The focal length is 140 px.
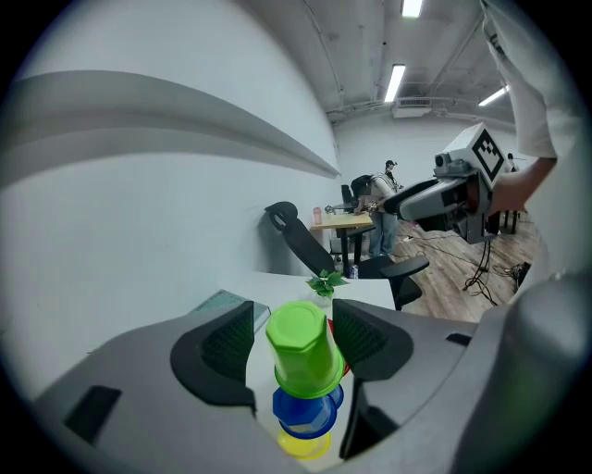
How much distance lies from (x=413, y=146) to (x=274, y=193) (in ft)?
14.912

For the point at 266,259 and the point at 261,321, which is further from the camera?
the point at 266,259

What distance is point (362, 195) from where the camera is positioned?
61.06 inches

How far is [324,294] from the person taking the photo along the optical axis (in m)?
0.351

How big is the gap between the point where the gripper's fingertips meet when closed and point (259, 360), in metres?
0.285

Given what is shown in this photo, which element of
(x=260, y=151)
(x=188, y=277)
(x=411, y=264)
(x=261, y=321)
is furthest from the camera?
(x=260, y=151)

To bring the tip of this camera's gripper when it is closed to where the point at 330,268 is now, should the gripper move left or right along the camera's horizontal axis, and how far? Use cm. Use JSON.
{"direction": "right", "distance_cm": 21.9}

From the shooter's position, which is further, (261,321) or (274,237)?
(274,237)

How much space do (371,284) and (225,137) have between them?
86.5 centimetres

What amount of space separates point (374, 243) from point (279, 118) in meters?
1.816

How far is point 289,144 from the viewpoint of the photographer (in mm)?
968

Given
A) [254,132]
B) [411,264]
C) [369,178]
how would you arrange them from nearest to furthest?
[411,264] → [254,132] → [369,178]

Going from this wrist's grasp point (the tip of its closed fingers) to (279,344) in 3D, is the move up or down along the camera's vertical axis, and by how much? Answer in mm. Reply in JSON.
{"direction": "down", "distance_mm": 18}

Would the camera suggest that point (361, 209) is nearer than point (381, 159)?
Yes

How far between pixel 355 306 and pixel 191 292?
0.534 metres

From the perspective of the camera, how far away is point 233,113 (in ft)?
1.436

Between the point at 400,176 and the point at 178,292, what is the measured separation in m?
4.782

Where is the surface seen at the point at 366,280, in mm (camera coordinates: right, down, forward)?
(251, 162, 448)

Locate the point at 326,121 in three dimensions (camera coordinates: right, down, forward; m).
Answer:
(0.757, -2.704, 2.756)

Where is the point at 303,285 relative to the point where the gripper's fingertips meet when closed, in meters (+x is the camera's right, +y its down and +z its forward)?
(0.024, 0.135, 0.392)

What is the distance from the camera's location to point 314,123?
1523 mm

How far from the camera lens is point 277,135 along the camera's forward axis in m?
0.762

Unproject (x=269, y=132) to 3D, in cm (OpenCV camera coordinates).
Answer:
(-14.9, -59.7, 70.3)

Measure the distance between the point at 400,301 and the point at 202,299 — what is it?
3.181 feet

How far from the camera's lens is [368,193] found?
1.517 metres

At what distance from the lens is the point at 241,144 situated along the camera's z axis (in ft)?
2.100

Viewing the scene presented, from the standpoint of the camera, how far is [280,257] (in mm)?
939
